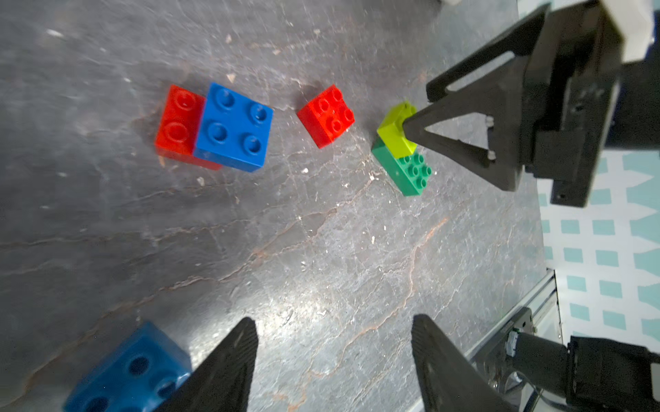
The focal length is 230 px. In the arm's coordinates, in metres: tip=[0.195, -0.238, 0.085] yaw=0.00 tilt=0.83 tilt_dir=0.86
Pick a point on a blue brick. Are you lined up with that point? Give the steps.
Blue brick: at (234, 126)
Going straight down, the gripper lands at: (267, 292)
Offset right in the image ≈ -0.035 m
Offset up in the image ≈ 0.086 m
Image right, in the arm's axes = (cos(yaw), sin(yaw)) = (cos(0.00), sin(0.00)) = (1.000, 0.000)
Image up, in the arm's axes = (-sin(yaw), cos(yaw)) = (0.000, 1.000)
Move = offset right × image right + offset up × image up = -0.035 × (1.000, 0.000) + 0.086 × (0.000, 1.000) = (-0.035, 0.086) m
Target = tip + move = (0.195, -0.238) + (-0.035, 0.086) = (0.160, -0.152) m
Distance to move = √((-0.035)² + 0.086²) = 0.093 m
Lined up (within 0.02 m)? 0.093 ≥ 0.02, so no
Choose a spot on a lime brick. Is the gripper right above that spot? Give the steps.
Lime brick: at (402, 148)
Going straight down, the gripper lands at: (267, 292)
Offset right in the image ≈ 0.104 m
Offset up in the image ≈ 0.106 m
Image right, in the arm's axes = (cos(yaw), sin(yaw)) = (cos(0.00), sin(0.00)) = (1.000, 0.000)
Image up, in the arm's axes = (-sin(yaw), cos(yaw)) = (0.000, 1.000)
Move = offset right × image right + offset up × image up = 0.104 × (1.000, 0.000) + 0.106 × (0.000, 1.000) = (0.104, 0.106) m
Target = tip + move = (0.195, -0.238) + (0.104, 0.106) = (0.299, -0.132) m
Distance to move = √(0.104² + 0.106²) = 0.148 m
Lined up (within 0.02 m)? 0.148 ≥ 0.02, so no
